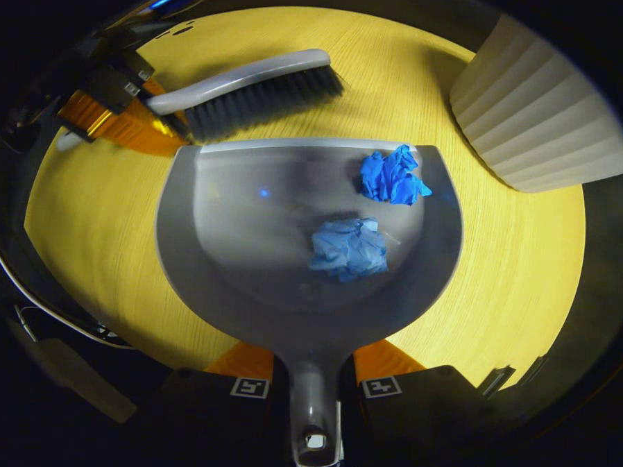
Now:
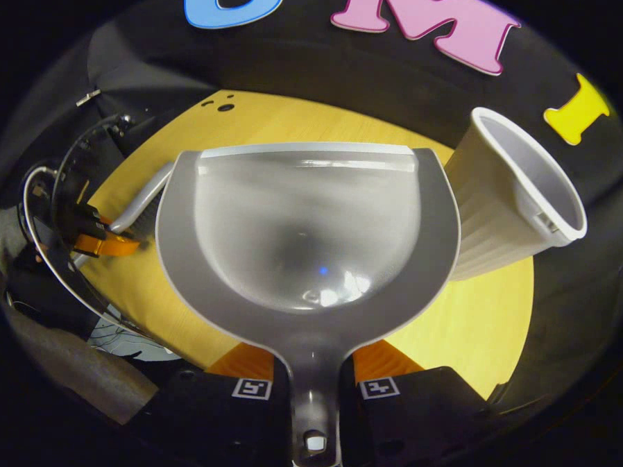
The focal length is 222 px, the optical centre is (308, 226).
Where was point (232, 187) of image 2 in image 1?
moved
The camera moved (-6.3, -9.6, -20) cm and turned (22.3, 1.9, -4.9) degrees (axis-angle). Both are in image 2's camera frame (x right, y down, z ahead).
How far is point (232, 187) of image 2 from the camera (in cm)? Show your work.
Match in image 1: it moved, so can't triangulate
Depth by eye ≈ 16.9 cm
